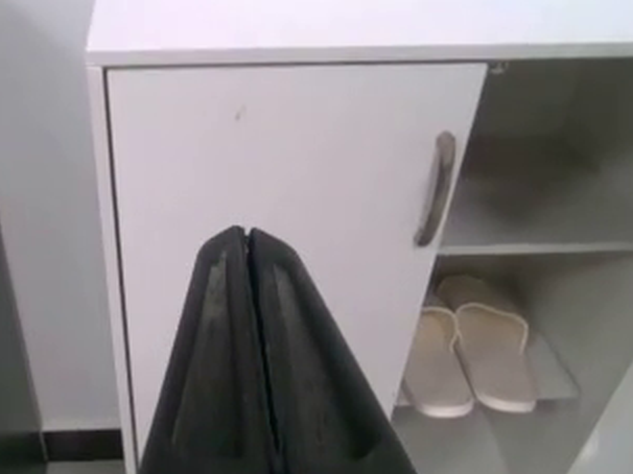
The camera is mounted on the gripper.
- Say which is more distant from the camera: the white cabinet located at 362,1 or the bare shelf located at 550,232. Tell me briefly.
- That's the bare shelf.
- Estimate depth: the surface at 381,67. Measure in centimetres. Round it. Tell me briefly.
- About 44cm.
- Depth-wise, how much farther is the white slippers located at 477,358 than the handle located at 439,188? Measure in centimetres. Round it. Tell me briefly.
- That's about 29cm.
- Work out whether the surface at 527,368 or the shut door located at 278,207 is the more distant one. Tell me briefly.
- Looks like the surface at 527,368.
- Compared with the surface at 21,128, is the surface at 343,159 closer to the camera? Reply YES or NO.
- YES
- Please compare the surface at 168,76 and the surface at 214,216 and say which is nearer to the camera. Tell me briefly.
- The surface at 168,76 is closer.
